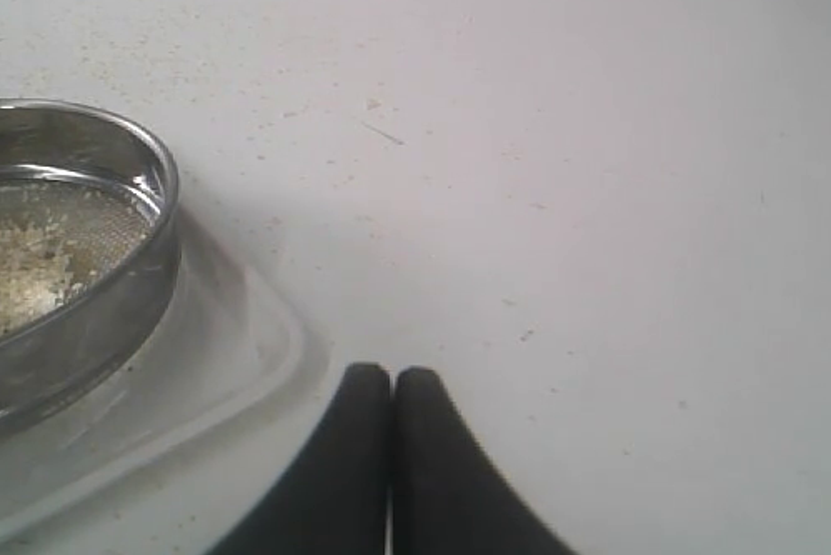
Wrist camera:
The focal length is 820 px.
For the slowest grab of the tray @ <195, 382>, should the gripper parked at the right or left edge of the picture be used?
Answer:
right
If the photo were mistakenly rotated 180 degrees and then flipped top-to-bottom, which side of centre would the tray @ <195, 382> be on, right or left?
Answer:
right
